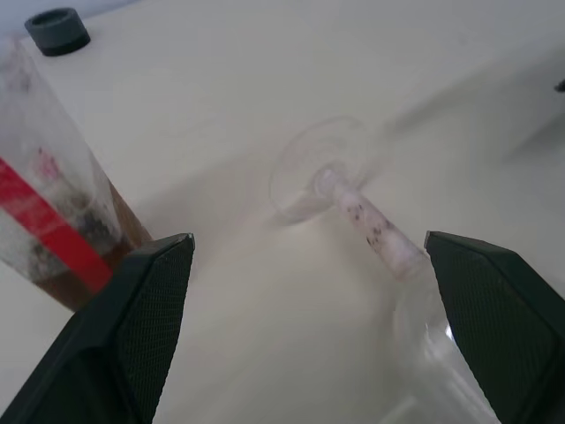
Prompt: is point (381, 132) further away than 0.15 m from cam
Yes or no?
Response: yes

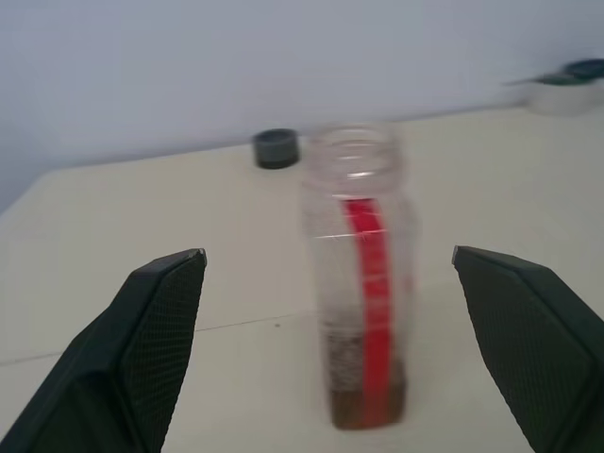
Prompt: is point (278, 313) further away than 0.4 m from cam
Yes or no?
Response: no

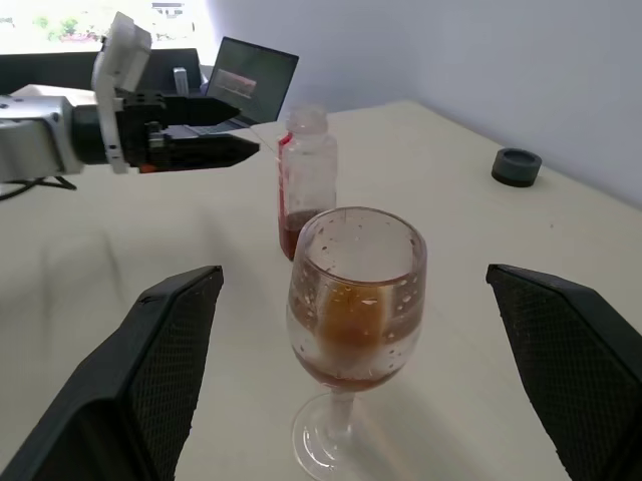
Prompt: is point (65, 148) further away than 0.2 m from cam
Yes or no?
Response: yes

